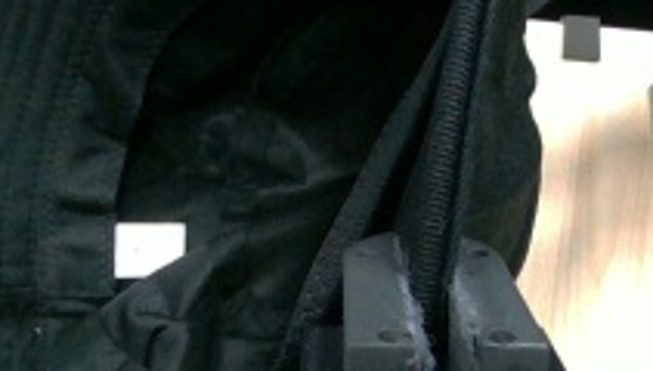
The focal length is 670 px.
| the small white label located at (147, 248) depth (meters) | 0.206 |
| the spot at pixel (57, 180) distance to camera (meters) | 0.200 |
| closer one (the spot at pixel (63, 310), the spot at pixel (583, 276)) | spot at pixel (63, 310) |
